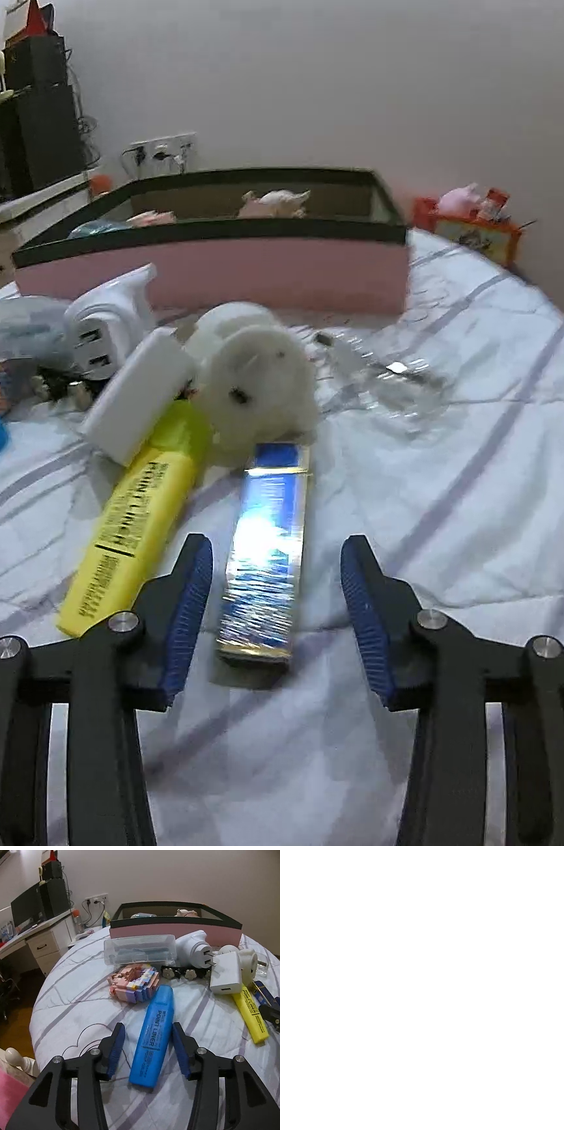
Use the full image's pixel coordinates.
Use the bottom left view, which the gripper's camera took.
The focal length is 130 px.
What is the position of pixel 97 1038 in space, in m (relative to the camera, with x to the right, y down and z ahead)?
(-0.041, 0.046, 0.116)

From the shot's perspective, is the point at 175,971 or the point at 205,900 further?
the point at 205,900

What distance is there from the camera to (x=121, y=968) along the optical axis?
17.1 centimetres

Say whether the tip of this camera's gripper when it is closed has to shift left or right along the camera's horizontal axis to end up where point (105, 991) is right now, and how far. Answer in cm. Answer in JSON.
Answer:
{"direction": "left", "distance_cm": 5.0}

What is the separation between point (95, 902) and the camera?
1072 mm

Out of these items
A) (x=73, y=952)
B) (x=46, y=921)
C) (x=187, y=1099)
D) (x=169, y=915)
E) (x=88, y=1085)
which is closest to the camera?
(x=88, y=1085)

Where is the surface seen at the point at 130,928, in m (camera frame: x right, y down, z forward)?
(-0.018, -0.108, 0.215)

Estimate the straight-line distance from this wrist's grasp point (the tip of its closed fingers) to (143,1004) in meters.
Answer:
0.024

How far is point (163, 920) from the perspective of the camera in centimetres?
20.7

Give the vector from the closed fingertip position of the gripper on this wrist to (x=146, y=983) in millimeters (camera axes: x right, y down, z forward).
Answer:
(0, -43, 8)

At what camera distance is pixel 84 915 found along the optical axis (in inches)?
45.41

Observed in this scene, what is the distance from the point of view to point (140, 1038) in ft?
0.331

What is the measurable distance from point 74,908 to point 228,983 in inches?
59.20

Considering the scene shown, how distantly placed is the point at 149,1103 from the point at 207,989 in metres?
0.140

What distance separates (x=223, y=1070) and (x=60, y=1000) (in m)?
0.190

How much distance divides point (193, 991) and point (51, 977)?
0.759 ft

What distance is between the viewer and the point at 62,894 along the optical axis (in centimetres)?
84.0

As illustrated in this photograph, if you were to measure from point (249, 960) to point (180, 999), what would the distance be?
116 mm

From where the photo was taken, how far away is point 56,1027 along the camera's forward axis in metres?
0.126

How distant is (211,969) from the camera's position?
0.156 m

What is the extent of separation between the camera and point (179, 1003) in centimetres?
14.0

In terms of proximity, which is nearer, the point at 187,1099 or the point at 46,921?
the point at 187,1099

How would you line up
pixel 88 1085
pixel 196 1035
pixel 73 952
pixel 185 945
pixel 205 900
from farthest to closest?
pixel 205 900, pixel 73 952, pixel 185 945, pixel 196 1035, pixel 88 1085

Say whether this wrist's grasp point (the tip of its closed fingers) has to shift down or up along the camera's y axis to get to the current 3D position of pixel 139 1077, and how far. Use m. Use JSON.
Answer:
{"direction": "down", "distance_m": 0.026}

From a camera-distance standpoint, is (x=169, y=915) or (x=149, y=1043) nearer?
(x=149, y=1043)

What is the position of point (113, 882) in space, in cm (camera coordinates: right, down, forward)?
(-27.4, -104.1, 96.1)

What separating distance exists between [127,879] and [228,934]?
123.6 cm
